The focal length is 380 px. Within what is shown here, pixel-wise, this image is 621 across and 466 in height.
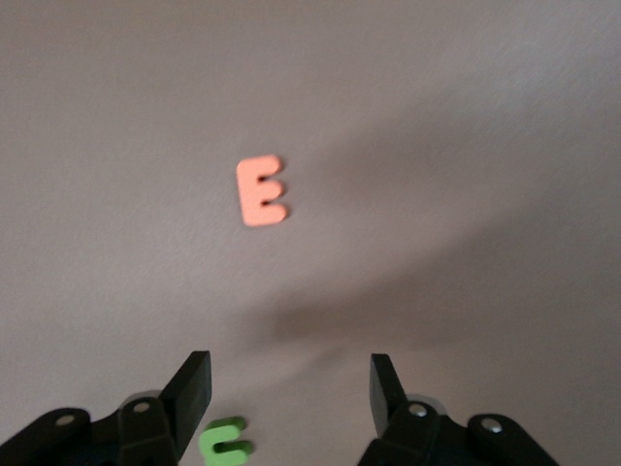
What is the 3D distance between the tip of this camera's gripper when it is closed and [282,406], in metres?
0.046

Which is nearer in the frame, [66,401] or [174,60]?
[174,60]

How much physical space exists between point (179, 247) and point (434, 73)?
0.497ft

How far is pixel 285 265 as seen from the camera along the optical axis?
0.192 m

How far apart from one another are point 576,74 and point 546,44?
0.019 meters

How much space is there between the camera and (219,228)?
19.3 cm

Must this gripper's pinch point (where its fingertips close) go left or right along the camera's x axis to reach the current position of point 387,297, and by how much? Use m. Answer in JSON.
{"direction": "right", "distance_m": 0.047}

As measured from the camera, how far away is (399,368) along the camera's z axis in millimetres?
192

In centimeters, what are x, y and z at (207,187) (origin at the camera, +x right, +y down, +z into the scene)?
(-5.4, -2.5, 19.1)

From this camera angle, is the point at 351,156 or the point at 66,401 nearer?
the point at 351,156

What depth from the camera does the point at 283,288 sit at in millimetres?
193

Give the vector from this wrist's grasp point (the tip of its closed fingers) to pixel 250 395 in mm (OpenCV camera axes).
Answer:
(-23, 23, 37)

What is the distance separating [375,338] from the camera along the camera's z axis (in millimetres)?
191

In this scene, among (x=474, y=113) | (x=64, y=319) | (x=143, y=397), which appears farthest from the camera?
(x=64, y=319)

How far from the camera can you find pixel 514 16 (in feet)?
0.553

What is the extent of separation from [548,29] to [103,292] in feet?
0.836

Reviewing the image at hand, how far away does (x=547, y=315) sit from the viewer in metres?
0.182

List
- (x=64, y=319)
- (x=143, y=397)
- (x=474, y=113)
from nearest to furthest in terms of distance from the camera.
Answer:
(x=143, y=397) → (x=474, y=113) → (x=64, y=319)

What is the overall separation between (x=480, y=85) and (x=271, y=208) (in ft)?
0.372

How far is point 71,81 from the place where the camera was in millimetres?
191

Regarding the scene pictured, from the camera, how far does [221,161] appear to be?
0.619 feet

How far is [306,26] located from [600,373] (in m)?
0.220

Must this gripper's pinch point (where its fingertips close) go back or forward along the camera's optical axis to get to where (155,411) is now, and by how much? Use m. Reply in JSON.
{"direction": "back", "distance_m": 0.055}

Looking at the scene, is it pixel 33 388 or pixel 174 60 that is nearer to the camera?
pixel 174 60

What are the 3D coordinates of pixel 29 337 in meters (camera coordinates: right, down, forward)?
(-0.160, 0.056, 0.210)

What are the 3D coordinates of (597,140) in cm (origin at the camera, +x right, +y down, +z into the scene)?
(13.0, -4.5, 17.1)

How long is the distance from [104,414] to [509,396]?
0.220 metres
